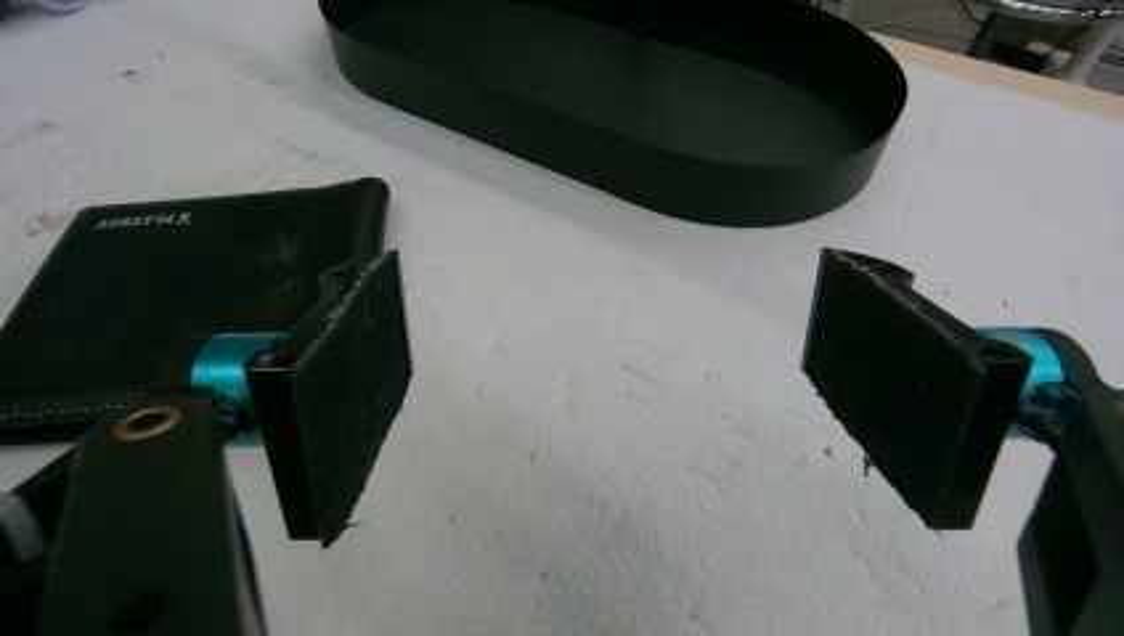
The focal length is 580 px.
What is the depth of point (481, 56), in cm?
31.1
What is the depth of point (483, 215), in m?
0.233
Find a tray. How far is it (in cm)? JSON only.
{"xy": [717, 107], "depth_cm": 27.8}
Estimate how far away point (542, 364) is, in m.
0.188
